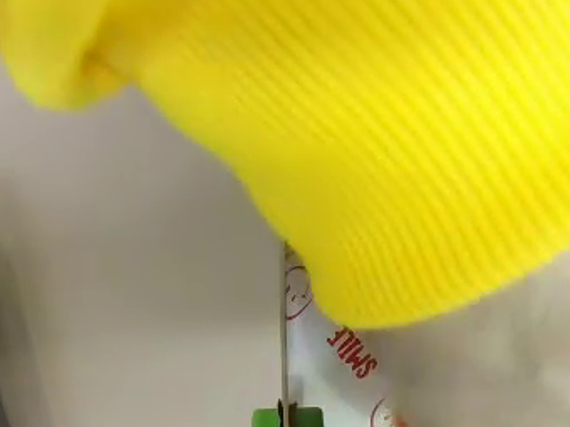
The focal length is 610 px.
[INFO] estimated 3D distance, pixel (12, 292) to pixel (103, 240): 0.065 m
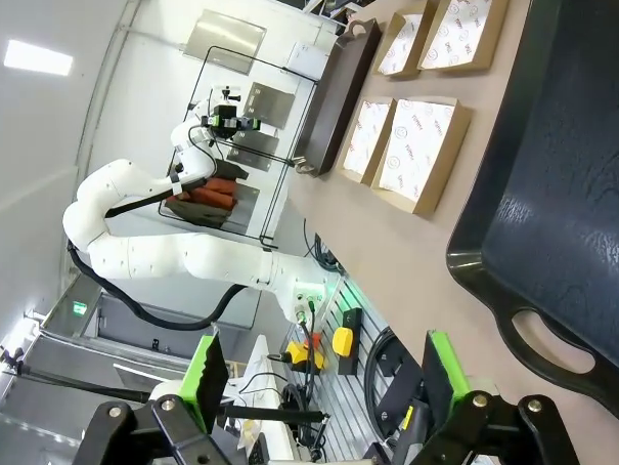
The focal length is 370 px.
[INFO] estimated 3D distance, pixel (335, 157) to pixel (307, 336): 0.452 m
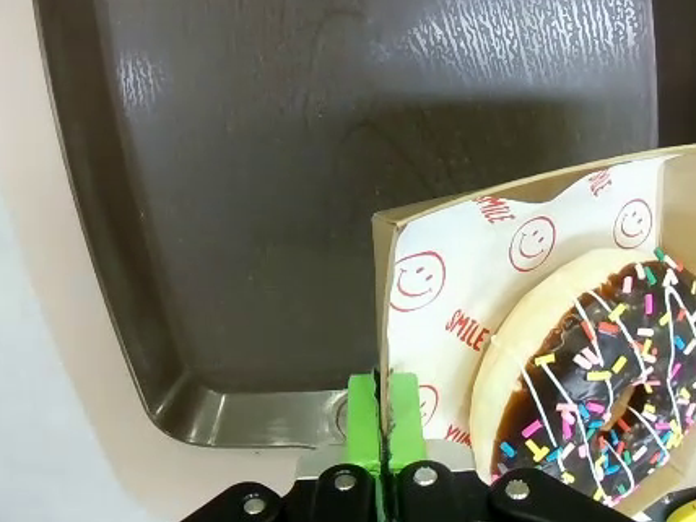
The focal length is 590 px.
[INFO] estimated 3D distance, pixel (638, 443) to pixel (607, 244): 0.066 m
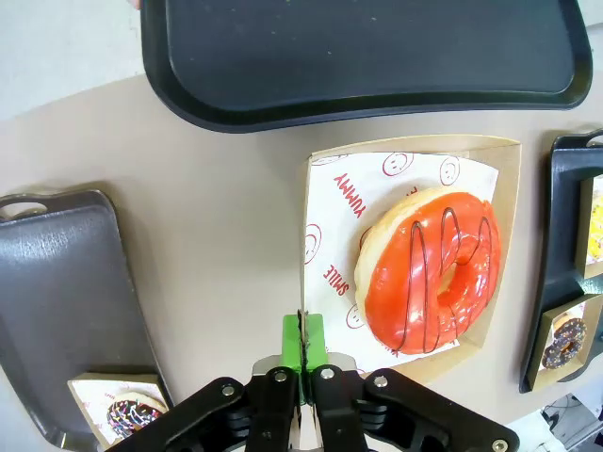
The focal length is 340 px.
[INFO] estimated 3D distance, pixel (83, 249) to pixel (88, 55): 0.210 m
